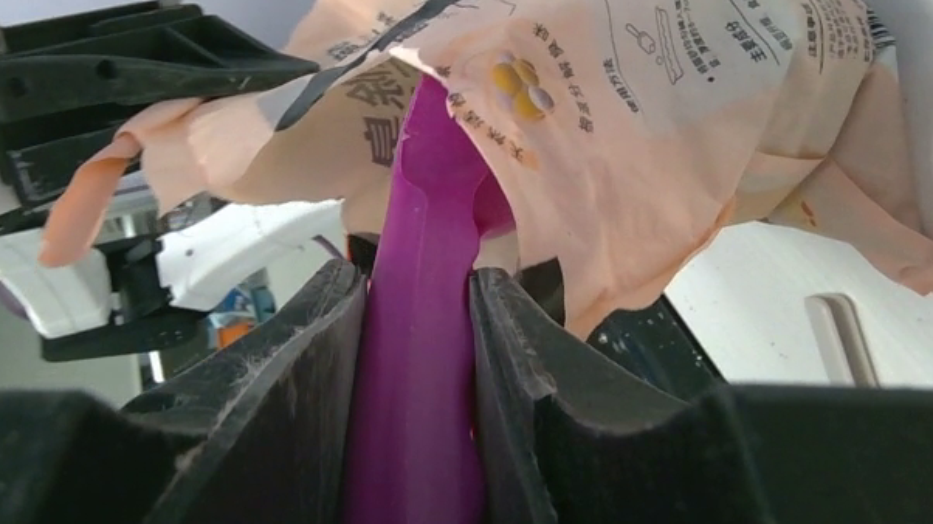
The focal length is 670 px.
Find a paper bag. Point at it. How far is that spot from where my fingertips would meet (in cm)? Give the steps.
Where the fingertips would meet: pixel (417, 265), depth ≈ 14.9 cm
Paper bag: pixel (664, 70), depth ≈ 19.5 cm
Ahead = object depth - fingertip depth = 19.5 - 14.9 = 4.6 cm
Right of the fingertips ≈ 7.1 cm
Down from the fingertips ≈ -5.1 cm
Straight-line distance = sqrt(ahead^2 + right^2 + down^2) = sqrt(4.6^2 + 7.1^2 + (-5.1)^2) = 9.9 cm
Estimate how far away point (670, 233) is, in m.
0.179
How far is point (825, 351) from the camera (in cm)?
30.0
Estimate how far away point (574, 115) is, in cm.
17.6
